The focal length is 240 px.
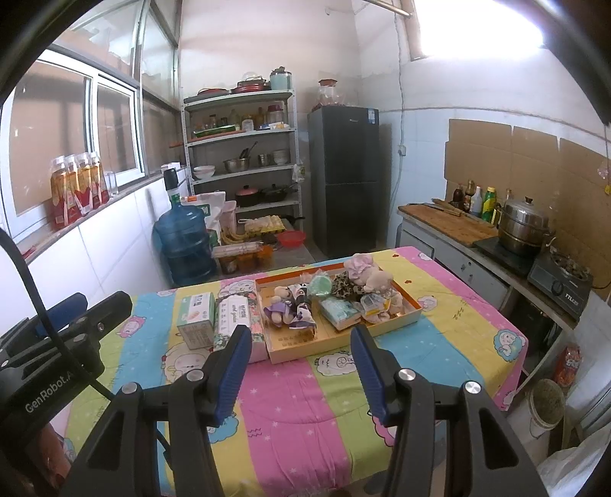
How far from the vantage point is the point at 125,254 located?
0.68 m

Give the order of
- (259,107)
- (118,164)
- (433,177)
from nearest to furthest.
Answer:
(118,164) < (433,177) < (259,107)

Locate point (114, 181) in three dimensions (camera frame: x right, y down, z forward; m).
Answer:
(-0.699, -0.319, 0.619)

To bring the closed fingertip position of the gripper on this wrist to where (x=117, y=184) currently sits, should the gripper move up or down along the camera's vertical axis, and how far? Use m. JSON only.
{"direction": "up", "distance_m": 0.396}

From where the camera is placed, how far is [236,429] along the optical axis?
264 millimetres

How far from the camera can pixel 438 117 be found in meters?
1.30

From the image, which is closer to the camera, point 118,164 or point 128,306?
point 128,306

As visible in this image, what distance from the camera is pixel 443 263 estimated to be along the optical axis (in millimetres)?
1072

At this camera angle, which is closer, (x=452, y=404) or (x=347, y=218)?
(x=452, y=404)

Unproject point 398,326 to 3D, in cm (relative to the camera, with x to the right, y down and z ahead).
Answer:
(18.0, 11.2, 40.9)

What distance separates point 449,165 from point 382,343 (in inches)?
64.07

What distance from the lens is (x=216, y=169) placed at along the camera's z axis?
6.824 feet

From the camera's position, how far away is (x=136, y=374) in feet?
1.09

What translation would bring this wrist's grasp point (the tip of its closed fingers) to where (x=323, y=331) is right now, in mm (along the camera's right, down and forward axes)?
(38, 83, 294)

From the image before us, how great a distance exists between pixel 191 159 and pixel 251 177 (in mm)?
665

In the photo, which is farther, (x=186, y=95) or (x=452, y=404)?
(x=186, y=95)

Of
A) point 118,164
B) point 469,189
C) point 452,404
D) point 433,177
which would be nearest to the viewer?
point 452,404

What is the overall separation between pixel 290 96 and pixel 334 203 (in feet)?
3.77

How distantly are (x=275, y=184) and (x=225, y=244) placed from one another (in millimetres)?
1118

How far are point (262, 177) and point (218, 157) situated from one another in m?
0.51

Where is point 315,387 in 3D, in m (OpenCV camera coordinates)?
(0.019, 0.183, 0.323)

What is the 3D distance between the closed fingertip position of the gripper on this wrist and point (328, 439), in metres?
0.23

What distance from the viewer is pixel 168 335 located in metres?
0.43

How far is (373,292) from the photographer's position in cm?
41.7

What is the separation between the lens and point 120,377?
319 mm

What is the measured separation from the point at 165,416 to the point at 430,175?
2.06 metres

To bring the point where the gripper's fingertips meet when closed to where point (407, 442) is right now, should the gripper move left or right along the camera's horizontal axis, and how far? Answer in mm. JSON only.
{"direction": "right", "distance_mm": 29}
